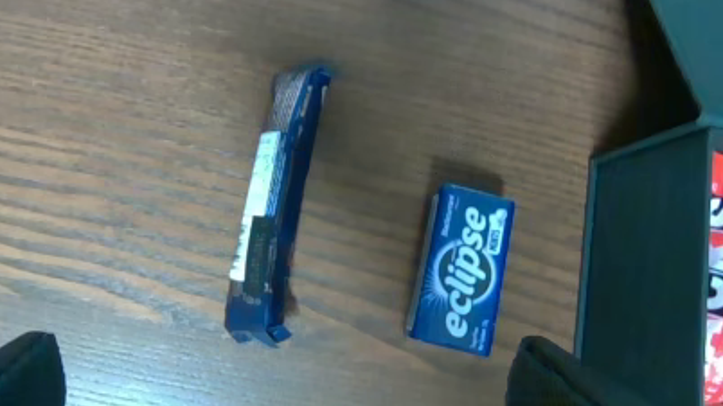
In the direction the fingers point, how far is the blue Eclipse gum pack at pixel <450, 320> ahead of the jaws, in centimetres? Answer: 14.2 cm
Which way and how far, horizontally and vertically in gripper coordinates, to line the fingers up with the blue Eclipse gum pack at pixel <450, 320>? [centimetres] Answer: 8.0 cm right, then 11.6 cm down
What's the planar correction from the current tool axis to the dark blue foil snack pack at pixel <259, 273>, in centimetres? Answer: 0.9 cm left, then 9.3 cm down
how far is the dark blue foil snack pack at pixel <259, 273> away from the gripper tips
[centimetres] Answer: 17.4 cm
